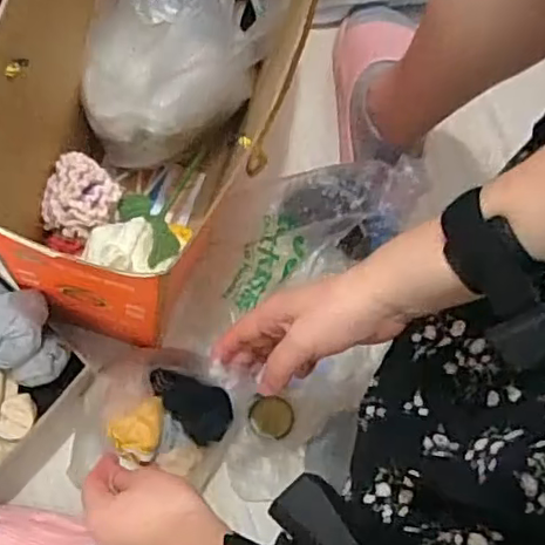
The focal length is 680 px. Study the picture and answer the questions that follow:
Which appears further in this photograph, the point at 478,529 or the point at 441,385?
the point at 441,385

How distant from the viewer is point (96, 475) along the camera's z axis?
0.447 meters

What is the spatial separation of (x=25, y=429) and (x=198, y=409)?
5.83 inches

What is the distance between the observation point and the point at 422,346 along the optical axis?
0.499 metres

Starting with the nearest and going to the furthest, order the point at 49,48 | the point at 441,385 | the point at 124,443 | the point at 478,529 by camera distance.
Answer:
1. the point at 478,529
2. the point at 441,385
3. the point at 124,443
4. the point at 49,48

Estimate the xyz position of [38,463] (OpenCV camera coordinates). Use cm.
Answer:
(-21.9, 17.9, 59.5)

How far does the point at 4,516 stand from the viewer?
552 mm

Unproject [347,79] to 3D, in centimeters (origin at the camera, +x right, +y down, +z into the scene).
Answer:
(7.3, -20.3, 75.8)

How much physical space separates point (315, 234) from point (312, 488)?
0.965 feet

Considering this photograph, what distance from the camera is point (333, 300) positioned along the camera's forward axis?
412 millimetres

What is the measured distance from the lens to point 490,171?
78.7 cm

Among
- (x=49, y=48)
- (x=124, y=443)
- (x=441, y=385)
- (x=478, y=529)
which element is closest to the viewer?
(x=478, y=529)

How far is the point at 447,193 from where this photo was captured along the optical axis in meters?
0.790

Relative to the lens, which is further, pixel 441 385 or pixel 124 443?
pixel 124 443

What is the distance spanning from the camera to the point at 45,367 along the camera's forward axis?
1.737 ft

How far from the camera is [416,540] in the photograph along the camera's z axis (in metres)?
0.417

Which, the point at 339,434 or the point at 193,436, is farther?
the point at 339,434

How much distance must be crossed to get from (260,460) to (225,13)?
1.280 ft

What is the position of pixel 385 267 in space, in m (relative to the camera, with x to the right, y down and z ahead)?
(0.061, -0.001, 0.407)

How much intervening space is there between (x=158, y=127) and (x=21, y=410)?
0.907 ft

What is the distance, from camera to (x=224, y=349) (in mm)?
492

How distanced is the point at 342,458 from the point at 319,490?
0.967ft

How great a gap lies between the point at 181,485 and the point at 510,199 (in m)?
0.243
